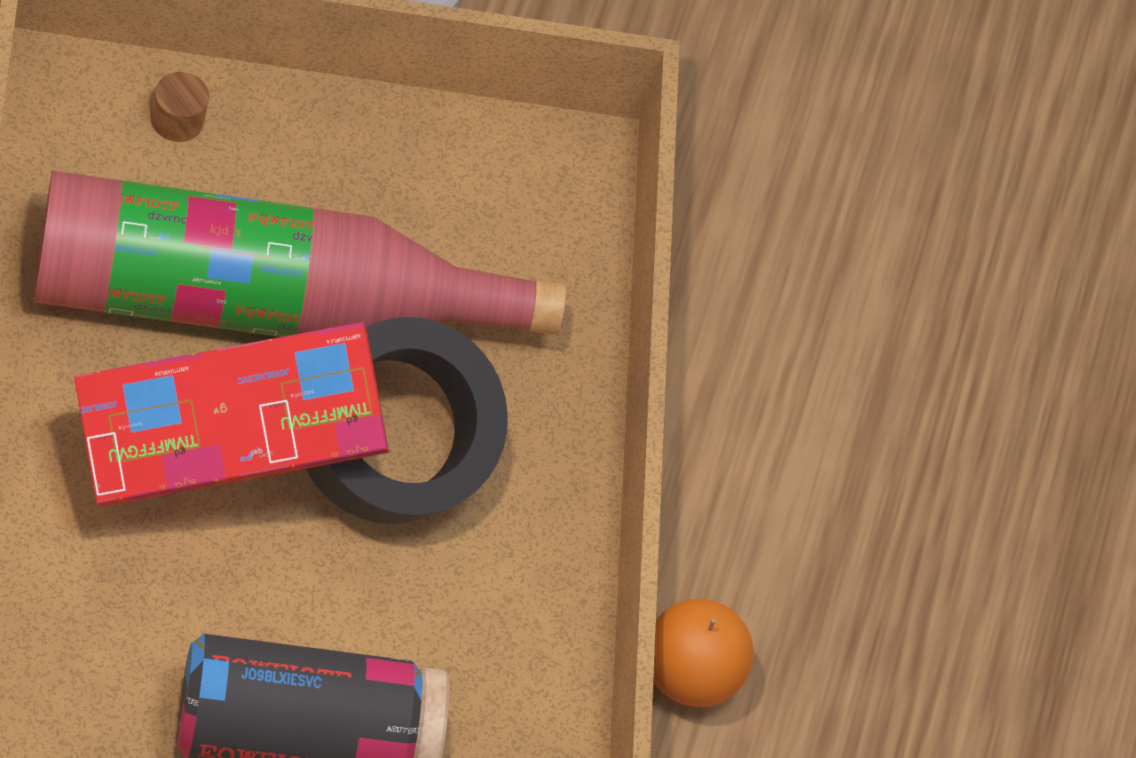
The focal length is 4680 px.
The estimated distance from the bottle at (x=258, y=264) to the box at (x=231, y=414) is 0.4 feet.
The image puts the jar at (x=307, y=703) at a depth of 8.2 feet.
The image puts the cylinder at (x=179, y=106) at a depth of 9.0 feet.
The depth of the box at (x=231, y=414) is 8.5 feet.
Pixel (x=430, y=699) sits 8.3 feet from the camera.
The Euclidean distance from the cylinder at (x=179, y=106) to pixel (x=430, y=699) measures 1.4 feet.
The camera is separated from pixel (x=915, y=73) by 9.5 feet.
